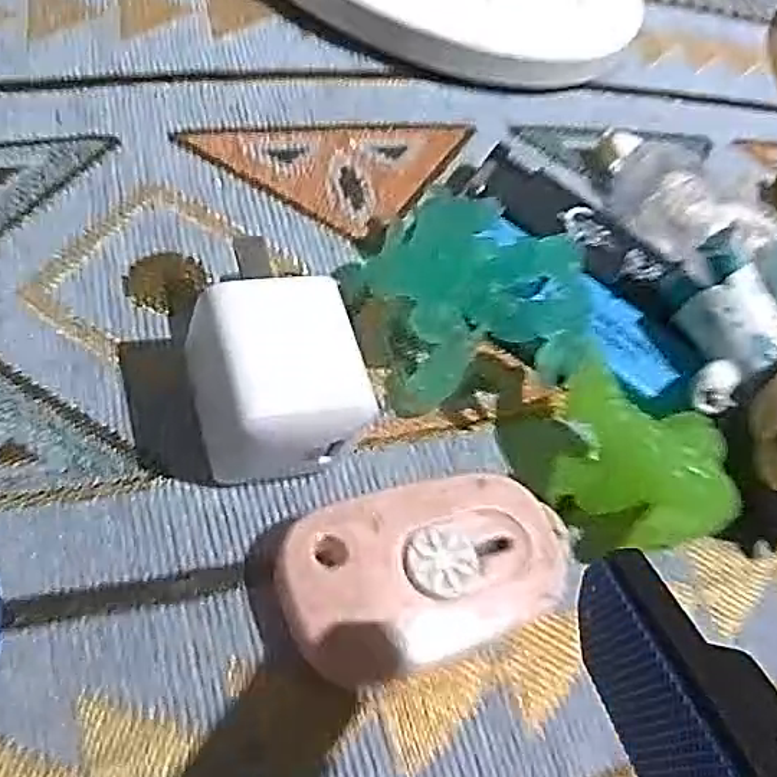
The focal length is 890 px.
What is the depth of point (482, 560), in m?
0.16
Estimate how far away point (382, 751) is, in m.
0.14
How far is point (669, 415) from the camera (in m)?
0.18
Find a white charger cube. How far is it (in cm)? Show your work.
Location: (279, 383)
Edges: (192, 394), (360, 354)
Span in pixels = √((360 − 192)² + (394 − 354)²) = 173 px
Physical span ≈ 3.1 cm
Distance = focal length × physical span / span in pixels = 890 × 3.1 / 173 = 15.9 cm
